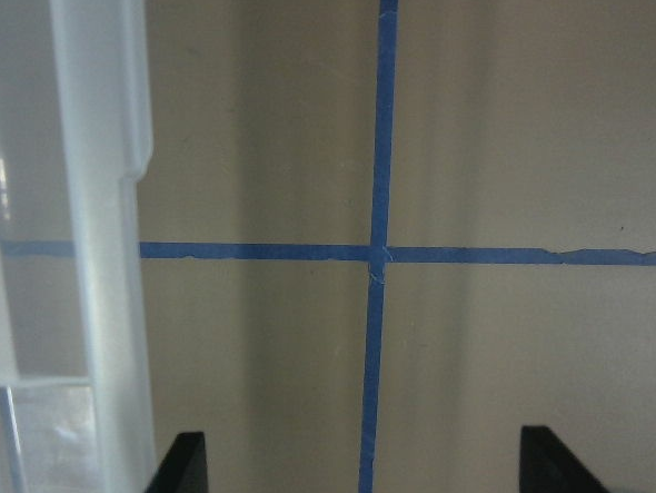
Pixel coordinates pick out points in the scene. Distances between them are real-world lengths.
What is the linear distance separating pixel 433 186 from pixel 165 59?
16.9 centimetres

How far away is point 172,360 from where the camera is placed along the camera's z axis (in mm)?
331

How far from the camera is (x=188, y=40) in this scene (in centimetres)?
28.6

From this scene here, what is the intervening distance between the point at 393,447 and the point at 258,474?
94mm

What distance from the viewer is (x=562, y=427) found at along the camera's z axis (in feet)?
1.154

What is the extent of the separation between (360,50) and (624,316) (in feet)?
0.772

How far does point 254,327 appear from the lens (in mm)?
328

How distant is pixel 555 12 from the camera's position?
0.289 m

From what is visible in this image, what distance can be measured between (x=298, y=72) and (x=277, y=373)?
18.6cm

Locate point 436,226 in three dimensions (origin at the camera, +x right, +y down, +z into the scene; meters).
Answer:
(0.066, -0.012, 0.316)

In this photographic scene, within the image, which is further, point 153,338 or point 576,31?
point 153,338

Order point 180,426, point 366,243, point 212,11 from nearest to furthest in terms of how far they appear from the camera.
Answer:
point 212,11 < point 366,243 < point 180,426

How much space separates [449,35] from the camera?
29.0 centimetres

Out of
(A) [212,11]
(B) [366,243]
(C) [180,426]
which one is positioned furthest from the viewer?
(C) [180,426]

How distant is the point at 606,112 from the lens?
0.993 feet

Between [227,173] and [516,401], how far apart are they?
0.786ft

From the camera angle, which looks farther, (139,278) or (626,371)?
(626,371)

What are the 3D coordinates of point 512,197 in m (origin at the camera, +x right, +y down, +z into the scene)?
(0.111, -0.029, 0.313)

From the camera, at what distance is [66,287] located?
0.317m

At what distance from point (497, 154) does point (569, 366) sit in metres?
0.150

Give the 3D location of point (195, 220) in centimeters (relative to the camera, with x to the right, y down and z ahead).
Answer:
(-8.0, -1.5, 31.0)

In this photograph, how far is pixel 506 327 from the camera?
1.092 feet

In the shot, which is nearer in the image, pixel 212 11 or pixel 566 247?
pixel 212 11
